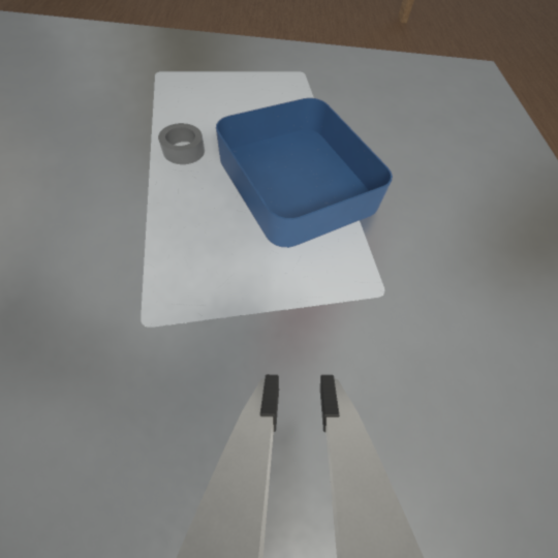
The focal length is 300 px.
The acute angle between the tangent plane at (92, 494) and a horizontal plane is 0°.
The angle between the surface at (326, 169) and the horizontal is 0°.
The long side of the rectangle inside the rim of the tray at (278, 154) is 15.5 centimetres.
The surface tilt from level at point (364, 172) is 90°.
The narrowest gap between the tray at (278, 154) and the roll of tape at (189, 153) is 2.0 centimetres.
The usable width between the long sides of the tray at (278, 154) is 13.5 centimetres.
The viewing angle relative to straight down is 30°.
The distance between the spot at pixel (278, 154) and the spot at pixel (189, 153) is 10.2 centimetres.
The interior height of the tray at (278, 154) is 4.0 centimetres.
